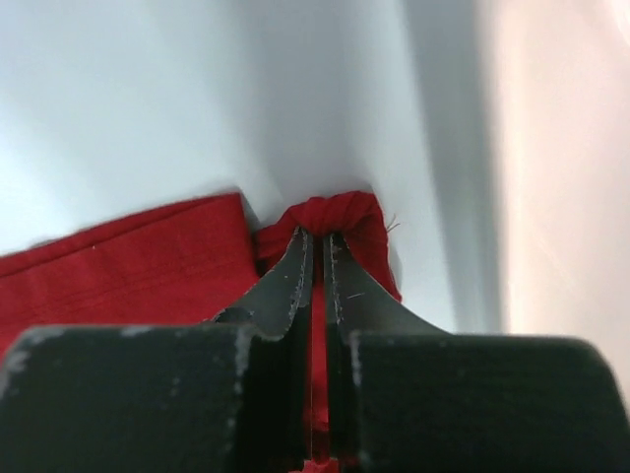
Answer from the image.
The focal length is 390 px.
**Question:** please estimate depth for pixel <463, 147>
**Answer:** 13.5 centimeters

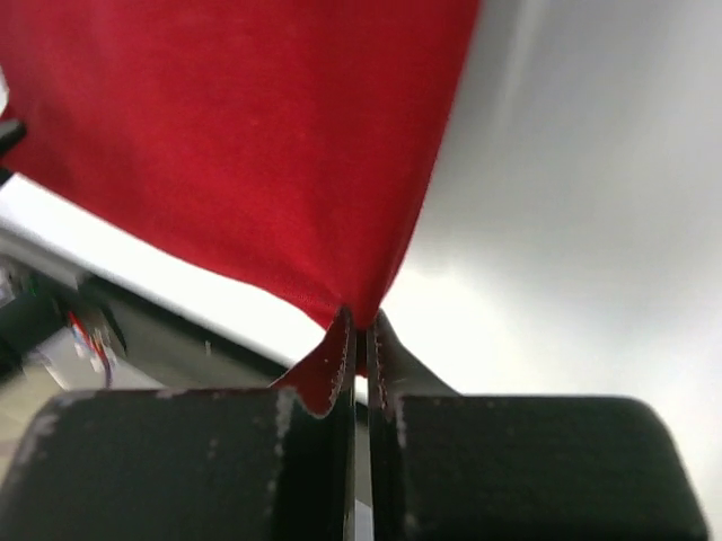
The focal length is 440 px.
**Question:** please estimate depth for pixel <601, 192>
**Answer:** 13.2 centimeters

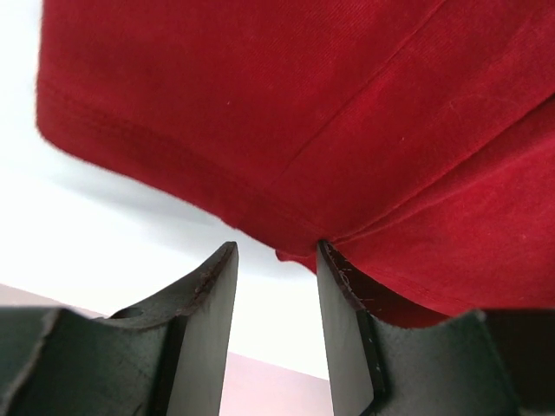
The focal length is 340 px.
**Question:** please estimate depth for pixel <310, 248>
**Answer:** 14.7 centimeters

